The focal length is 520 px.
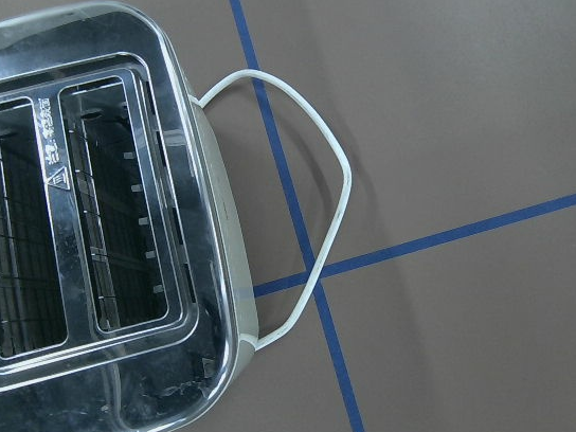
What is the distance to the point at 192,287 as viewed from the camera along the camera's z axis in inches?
11.19

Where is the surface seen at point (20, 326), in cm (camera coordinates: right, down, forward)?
(-15.2, 6.3, 31.3)

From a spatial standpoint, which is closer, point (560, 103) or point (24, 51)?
point (24, 51)

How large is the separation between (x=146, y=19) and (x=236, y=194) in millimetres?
189

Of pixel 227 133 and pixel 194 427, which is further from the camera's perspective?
pixel 227 133

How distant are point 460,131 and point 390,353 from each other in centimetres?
20.7

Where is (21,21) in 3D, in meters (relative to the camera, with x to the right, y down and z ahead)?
(-0.155, -0.114, 0.316)

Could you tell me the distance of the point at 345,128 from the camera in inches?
18.46

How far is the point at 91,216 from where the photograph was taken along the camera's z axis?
320 millimetres

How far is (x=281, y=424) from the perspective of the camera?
1.397ft

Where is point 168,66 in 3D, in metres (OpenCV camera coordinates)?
(-0.068, -0.086, 0.303)

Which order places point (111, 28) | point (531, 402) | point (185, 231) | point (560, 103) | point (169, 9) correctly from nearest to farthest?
point (185, 231), point (111, 28), point (531, 402), point (560, 103), point (169, 9)

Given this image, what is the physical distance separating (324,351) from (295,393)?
4.1cm

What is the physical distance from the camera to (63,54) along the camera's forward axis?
12.35 inches

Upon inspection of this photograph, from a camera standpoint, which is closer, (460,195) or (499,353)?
(499,353)

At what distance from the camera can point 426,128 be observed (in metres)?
0.462

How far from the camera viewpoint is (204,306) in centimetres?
28.1

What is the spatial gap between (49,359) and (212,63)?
0.307 meters

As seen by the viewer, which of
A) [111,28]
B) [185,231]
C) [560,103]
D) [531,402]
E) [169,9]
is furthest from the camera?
[169,9]

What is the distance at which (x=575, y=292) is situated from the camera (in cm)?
42.2

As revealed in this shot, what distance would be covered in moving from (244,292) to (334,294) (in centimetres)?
8.7

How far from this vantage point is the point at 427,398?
0.418 metres

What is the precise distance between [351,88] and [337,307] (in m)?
0.201
